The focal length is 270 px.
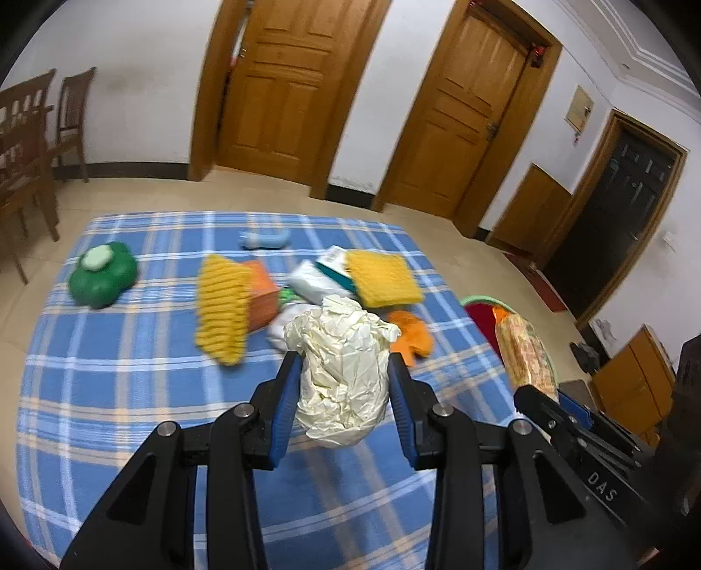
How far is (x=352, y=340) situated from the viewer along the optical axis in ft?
0.355

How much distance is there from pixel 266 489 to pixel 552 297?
2677 millimetres

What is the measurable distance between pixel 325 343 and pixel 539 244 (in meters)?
2.973

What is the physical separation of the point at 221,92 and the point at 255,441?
2.055 meters

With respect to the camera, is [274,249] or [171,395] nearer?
[171,395]

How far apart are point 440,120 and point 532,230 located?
1403mm

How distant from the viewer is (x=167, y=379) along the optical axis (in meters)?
0.179

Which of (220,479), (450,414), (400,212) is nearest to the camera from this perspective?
(220,479)

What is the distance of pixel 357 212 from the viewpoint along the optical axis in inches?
70.85

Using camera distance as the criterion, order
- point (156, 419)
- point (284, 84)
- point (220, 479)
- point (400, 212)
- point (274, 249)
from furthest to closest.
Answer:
point (400, 212)
point (284, 84)
point (274, 249)
point (156, 419)
point (220, 479)

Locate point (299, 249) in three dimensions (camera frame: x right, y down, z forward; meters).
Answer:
(-0.064, -0.055, 0.360)

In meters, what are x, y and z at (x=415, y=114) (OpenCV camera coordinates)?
(0.442, -1.129, 1.423)

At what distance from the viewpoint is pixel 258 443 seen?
63 mm

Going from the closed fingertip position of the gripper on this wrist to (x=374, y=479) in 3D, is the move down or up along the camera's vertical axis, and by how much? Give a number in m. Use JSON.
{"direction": "down", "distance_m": 0.114}

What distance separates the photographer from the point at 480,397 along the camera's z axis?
259mm

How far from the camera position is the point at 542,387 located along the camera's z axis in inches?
5.74

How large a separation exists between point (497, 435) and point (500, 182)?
2283 mm

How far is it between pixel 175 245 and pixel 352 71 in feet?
5.069

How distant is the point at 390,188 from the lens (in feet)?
6.002

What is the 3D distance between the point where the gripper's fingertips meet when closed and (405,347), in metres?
0.150

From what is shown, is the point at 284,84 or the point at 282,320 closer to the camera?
the point at 282,320

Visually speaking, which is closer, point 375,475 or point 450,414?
point 450,414

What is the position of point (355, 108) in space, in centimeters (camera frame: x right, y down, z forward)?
(5.3, -110.2, 137.3)

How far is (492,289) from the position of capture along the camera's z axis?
163.0 centimetres

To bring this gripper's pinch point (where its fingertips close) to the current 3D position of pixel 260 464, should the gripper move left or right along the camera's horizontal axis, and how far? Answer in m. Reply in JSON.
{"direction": "left", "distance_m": 0.024}

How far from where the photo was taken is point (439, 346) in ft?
0.992

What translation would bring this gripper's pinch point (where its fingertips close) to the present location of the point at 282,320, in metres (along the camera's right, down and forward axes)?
(-0.057, -0.008, 0.102)
